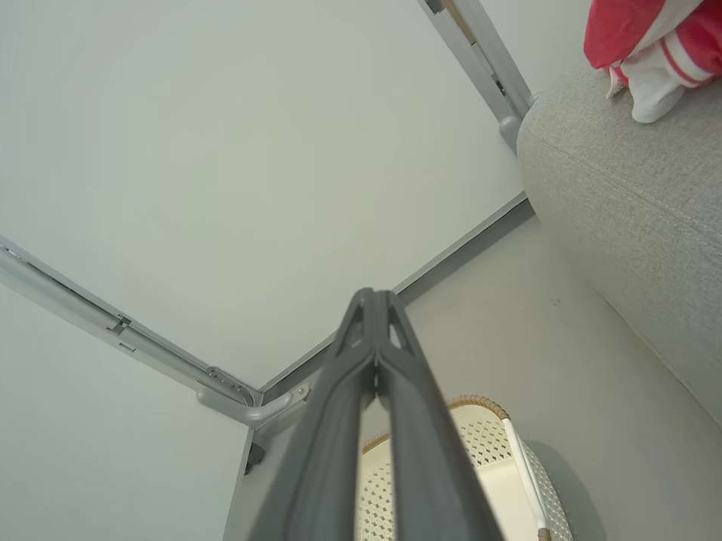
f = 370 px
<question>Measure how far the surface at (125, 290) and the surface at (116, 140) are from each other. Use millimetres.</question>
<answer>Estimated: 369 millimetres.</answer>
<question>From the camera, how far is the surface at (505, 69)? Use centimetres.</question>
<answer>Somewhere near 67.7 centimetres.</answer>
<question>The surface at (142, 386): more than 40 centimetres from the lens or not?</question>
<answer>yes</answer>
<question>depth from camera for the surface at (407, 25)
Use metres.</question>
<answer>Roughly 0.635 metres.</answer>
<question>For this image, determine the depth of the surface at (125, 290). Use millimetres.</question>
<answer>The surface at (125, 290) sits about 895 millimetres away.</answer>
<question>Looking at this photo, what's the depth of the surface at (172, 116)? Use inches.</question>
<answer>Approximately 27.4 inches.</answer>
